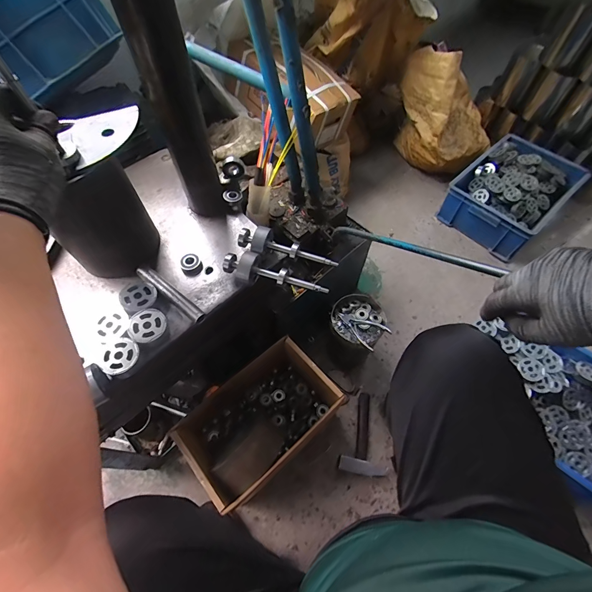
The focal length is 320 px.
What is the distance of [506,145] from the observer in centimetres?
113.4

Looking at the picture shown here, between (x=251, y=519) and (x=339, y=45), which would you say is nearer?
(x=251, y=519)

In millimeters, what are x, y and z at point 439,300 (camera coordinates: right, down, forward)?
(450, 14, 1020)

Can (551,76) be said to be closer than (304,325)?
No

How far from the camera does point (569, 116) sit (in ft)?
3.968

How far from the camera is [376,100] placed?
50.74 inches

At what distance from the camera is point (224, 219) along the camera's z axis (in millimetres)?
597

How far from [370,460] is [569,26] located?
1.448m

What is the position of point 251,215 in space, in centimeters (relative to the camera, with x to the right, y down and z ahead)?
(-9.2, -16.4, 66.5)

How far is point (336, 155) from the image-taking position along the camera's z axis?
1078 millimetres

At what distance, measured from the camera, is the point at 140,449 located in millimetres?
790

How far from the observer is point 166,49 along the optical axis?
38.1cm

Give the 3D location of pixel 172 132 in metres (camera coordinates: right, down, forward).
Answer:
(-0.175, -0.231, 0.458)

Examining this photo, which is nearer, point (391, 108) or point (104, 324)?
point (104, 324)

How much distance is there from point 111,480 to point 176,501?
49.7cm

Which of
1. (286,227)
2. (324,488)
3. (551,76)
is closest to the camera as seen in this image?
(286,227)

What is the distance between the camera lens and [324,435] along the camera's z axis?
818mm

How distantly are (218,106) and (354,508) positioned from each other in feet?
4.002

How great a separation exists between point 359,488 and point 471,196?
3.156 feet

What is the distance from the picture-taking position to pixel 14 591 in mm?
138

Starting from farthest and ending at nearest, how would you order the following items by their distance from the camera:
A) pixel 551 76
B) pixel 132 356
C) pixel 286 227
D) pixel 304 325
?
pixel 551 76 > pixel 304 325 > pixel 286 227 > pixel 132 356

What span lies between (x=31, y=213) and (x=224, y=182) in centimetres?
36.4

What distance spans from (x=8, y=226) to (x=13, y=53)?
0.466 meters
